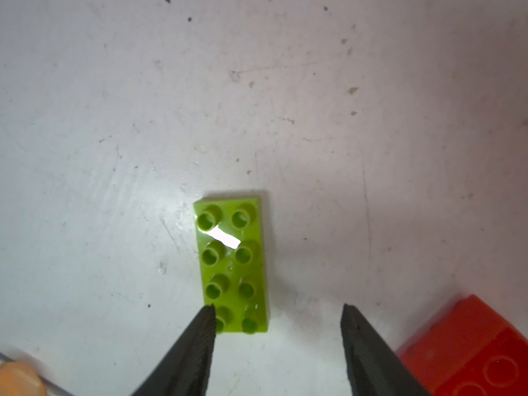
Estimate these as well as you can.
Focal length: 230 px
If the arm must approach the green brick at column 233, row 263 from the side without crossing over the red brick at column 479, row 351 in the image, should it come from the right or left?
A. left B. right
A.
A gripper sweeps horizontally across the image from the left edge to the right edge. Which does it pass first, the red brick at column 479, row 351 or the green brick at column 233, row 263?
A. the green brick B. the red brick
A.
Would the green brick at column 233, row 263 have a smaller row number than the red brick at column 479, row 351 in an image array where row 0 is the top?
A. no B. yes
B.
